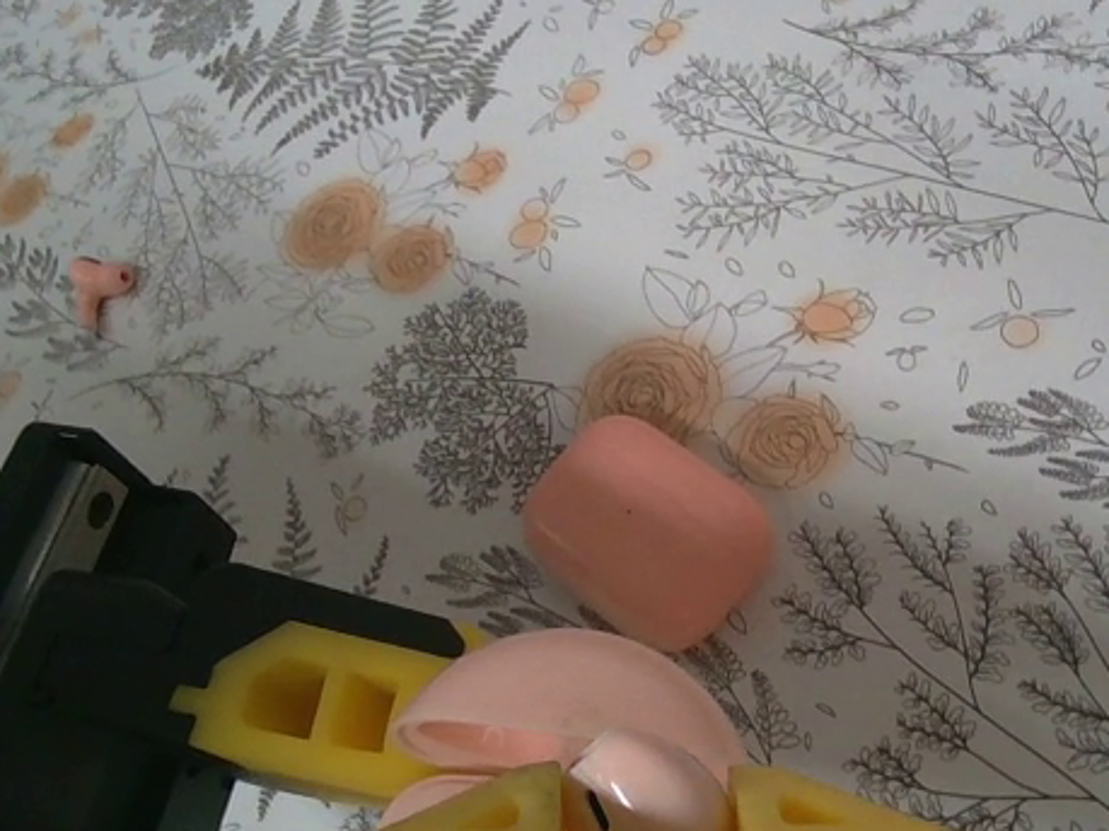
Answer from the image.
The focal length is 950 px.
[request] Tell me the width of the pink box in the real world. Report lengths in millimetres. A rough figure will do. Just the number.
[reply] 58
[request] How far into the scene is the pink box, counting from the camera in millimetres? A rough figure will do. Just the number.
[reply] 219
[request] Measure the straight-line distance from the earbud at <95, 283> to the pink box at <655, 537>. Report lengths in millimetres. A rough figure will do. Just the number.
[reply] 256
